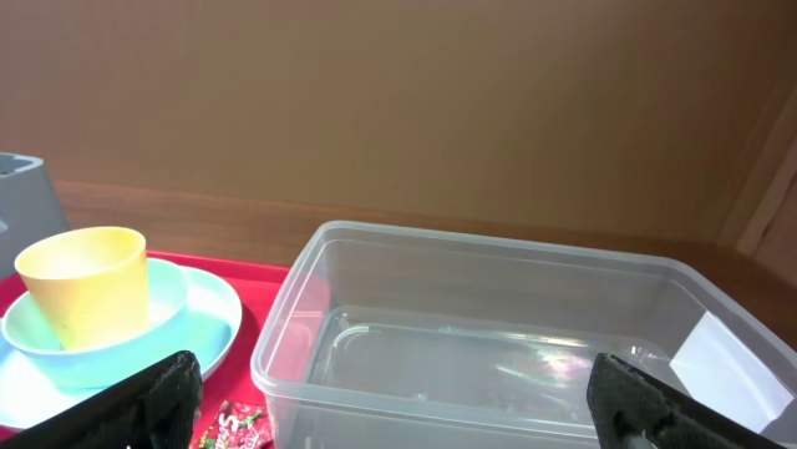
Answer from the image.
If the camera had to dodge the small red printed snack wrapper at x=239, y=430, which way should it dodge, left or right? right
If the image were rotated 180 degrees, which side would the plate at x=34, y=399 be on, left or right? right
